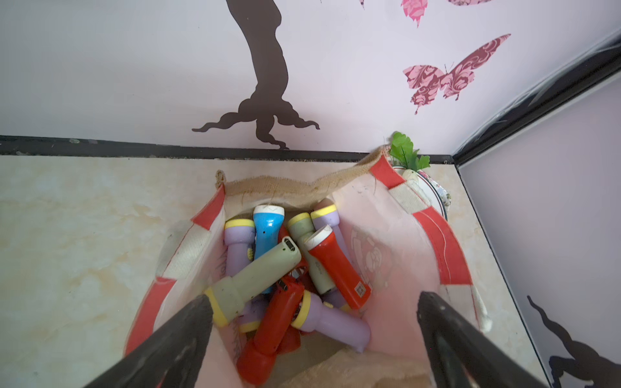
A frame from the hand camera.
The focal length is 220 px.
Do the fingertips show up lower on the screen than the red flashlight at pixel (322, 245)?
Yes.

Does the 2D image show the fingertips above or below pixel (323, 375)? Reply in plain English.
The fingertips appear above pixel (323, 375) in the 2D image.

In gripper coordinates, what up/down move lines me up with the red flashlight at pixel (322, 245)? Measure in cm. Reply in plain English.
The up/down offset of the red flashlight at pixel (322, 245) from the tool axis, in gripper coordinates, is 13 centimeters down.

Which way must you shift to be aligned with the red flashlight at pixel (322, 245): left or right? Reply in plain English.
Relative to my fingers, the red flashlight at pixel (322, 245) is on my right.

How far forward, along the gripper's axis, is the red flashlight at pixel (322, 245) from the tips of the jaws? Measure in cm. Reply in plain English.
The along-axis distance from the fingertips to the red flashlight at pixel (322, 245) works out to 18 centimeters.

